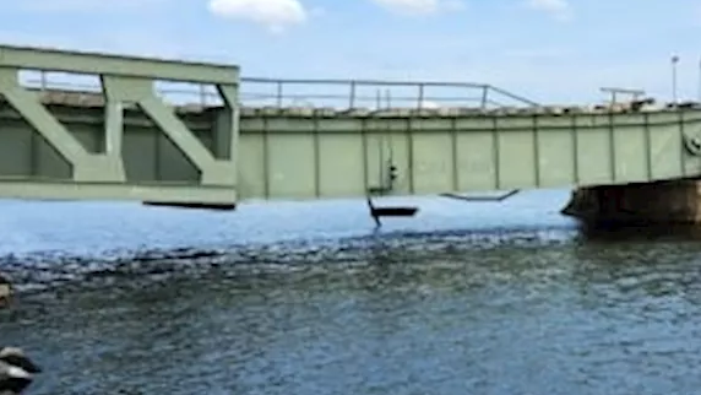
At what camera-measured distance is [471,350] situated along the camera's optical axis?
18.4 m

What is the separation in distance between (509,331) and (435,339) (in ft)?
5.45

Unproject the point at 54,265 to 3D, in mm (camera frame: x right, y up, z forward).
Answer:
(-9300, -2146, 34094)

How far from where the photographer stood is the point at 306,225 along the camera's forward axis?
181 feet

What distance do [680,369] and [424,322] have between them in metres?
6.55

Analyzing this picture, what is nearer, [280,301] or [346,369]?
[346,369]

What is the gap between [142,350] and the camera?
62.2 feet

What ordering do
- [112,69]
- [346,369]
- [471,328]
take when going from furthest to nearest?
[112,69] > [471,328] > [346,369]

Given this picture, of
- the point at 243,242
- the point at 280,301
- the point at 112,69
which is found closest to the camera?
the point at 280,301

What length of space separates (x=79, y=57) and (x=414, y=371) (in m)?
16.5

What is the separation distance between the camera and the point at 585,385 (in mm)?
15373

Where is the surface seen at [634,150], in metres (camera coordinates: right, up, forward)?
(11.46, 1.90, 41.42)

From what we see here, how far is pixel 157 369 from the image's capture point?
56.6 feet

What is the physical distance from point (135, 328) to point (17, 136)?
37.3ft

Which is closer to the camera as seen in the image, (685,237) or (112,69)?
(112,69)

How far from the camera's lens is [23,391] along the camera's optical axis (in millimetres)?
15627

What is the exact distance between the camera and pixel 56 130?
2949 centimetres

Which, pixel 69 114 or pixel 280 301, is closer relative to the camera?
pixel 280 301

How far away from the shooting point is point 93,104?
1218 inches

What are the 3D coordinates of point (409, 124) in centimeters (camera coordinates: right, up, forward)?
(214, 259, 3715)

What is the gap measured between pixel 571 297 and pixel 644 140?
18755 mm

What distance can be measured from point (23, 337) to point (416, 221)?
3624cm

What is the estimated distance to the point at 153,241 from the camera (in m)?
45.0
